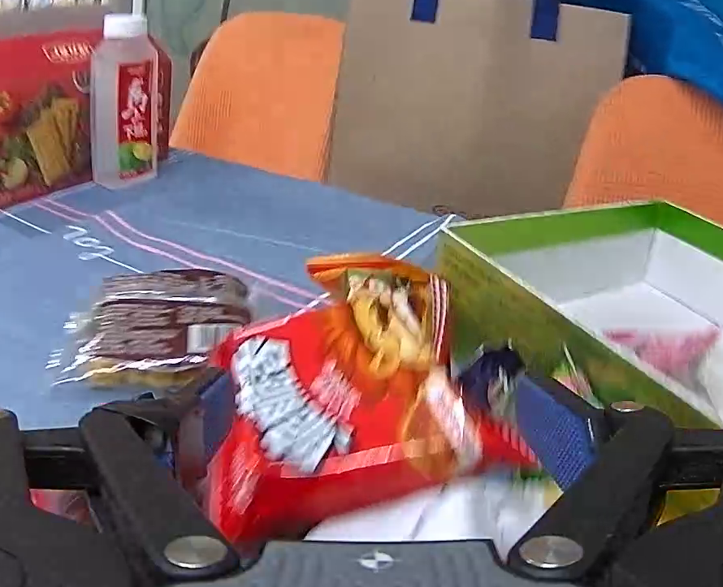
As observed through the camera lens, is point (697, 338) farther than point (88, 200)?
No

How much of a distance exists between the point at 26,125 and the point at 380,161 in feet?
1.793

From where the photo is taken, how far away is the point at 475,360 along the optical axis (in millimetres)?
250

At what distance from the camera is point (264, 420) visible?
7.72 inches

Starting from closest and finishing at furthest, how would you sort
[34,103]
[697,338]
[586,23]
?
[697,338] < [34,103] < [586,23]

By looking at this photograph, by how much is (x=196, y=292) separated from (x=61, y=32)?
1.161ft

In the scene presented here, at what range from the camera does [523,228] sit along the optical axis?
35.1 centimetres

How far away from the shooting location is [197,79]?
1.073m

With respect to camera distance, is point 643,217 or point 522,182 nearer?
point 643,217

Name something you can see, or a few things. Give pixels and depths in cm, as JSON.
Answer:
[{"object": "red packet", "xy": [327, 425], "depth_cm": 19.2}]

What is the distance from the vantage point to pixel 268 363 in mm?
214

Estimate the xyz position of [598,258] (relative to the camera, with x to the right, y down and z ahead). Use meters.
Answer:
(0.163, -0.022, 0.397)

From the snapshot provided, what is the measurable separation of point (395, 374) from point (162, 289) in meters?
0.167

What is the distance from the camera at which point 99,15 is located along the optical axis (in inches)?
20.43

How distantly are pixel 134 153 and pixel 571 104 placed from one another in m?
0.570

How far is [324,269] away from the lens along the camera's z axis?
1.080ft

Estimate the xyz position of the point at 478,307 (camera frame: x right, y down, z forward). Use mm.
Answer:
(58, 7, 301)

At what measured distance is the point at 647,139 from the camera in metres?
0.646
